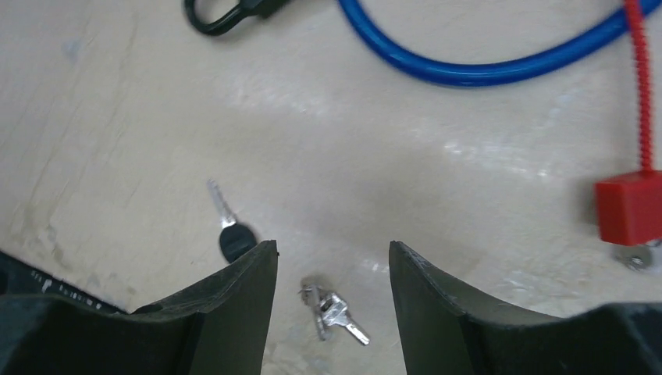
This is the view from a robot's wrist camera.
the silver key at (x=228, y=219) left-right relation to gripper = Left.
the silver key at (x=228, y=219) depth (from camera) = 9.2 inches.
